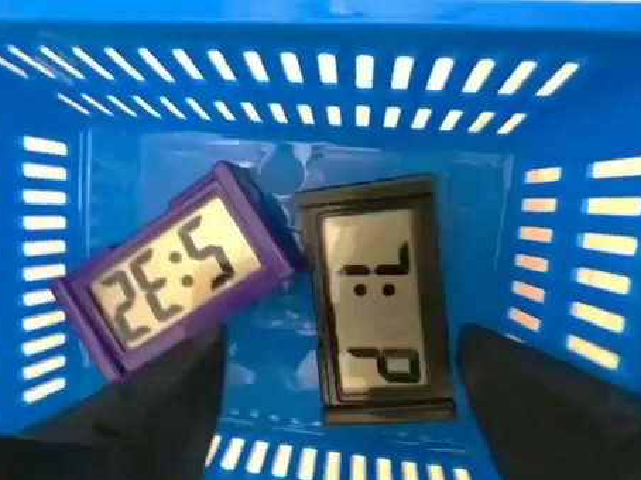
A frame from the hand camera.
If the camera panned right, would the blue slotted basket at (45, 112)'s distance from the centre of the view grow?
yes
Someone named the side of the purple clock at (208, 259) that the black clock at (369, 220) is on and got it right. Which side did they name, left or right?
right
Which would survive longer if the image were gradually cropped from the right: the purple clock at (208, 259) or the black clock at (369, 220)?
the purple clock
